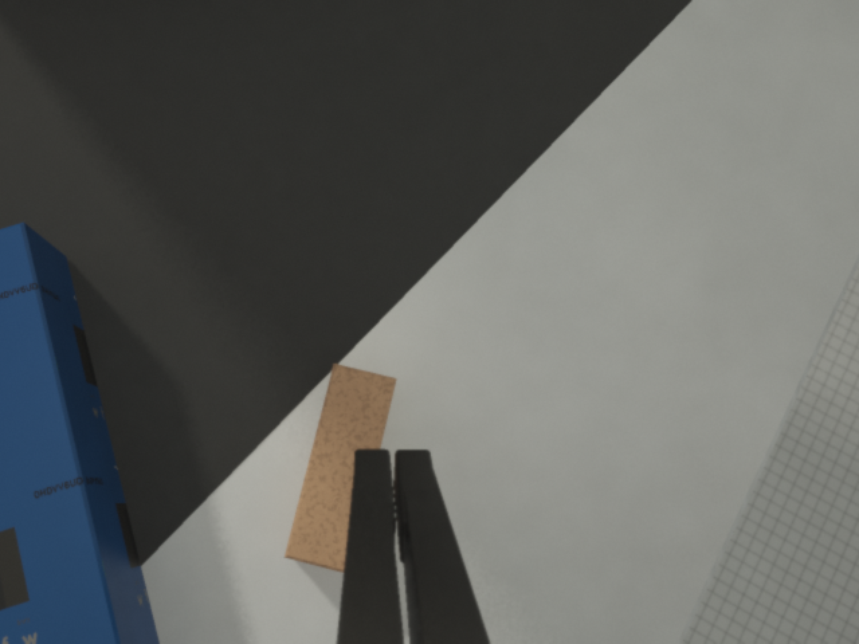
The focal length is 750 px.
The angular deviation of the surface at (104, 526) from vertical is 0°.
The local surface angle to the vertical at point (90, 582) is 90°.
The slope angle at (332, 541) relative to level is 0°.
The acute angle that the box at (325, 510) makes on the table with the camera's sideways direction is 77°.
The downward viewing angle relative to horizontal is 76°.
